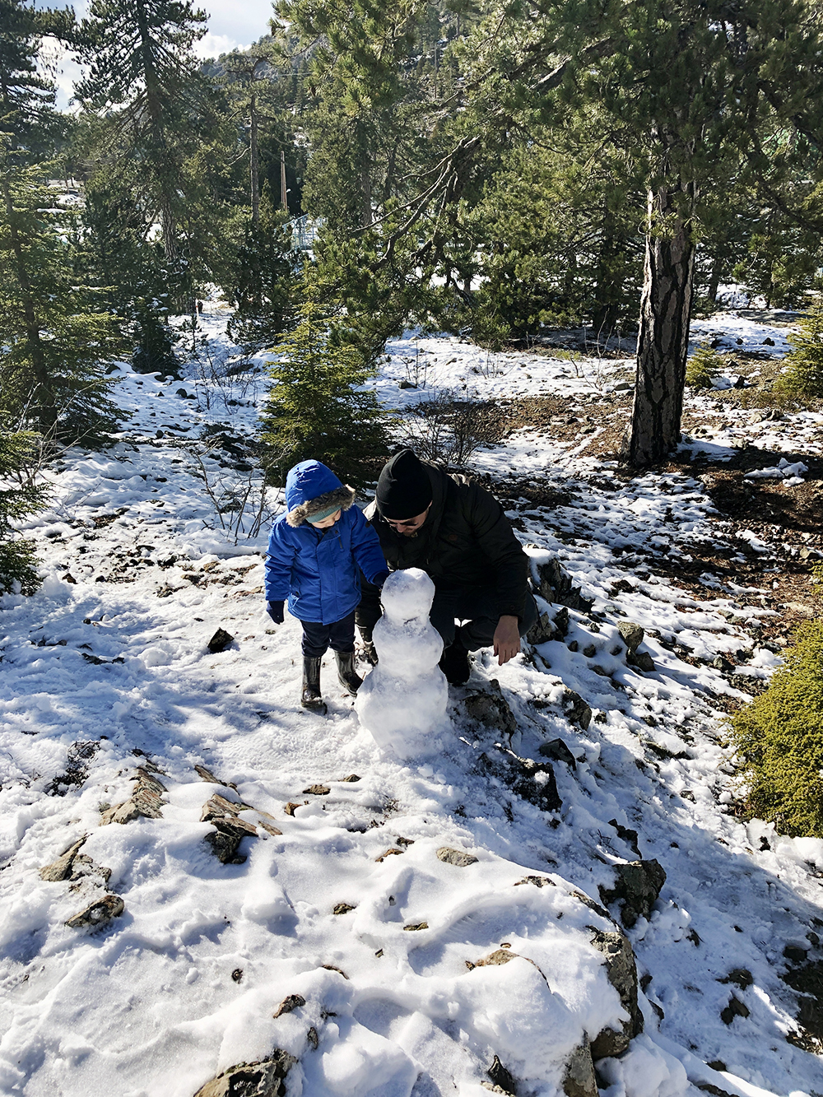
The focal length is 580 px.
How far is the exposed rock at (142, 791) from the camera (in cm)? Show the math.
Edge pixels: (101, 814), (162, 815)
True size ≈ 23.0 cm
Size in the image = √((162 − 101)² + (815 − 814)²) = 61 px
Depth = focal length × true size / size in the image = 580 × 23.0 / 61 = 218.7 cm
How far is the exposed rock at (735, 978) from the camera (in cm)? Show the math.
Edge pixels: (716, 979), (753, 981)
True size ≈ 15.0 cm
Size in the image = √((753 − 716)² + (981 − 979)²) = 37 px
Depth = focal length × true size / size in the image = 580 × 15.0 / 37 = 235.1 cm
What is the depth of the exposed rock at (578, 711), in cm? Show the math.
Edge pixels: (562, 696), (589, 724)
True size ≈ 23.9 cm
Size in the image = √((589 − 562)² + (724 − 696)²) = 39 px
Depth = focal length × true size / size in the image = 580 × 23.9 / 39 = 355.4 cm
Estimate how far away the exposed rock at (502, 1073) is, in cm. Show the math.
Edge pixels: (491, 1064), (516, 1096)
True size ≈ 10.9 cm
Size in the image = √((516 − 491)² + (1096 − 1064)²) = 41 px
Depth = focal length × true size / size in the image = 580 × 10.9 / 41 = 154.2 cm
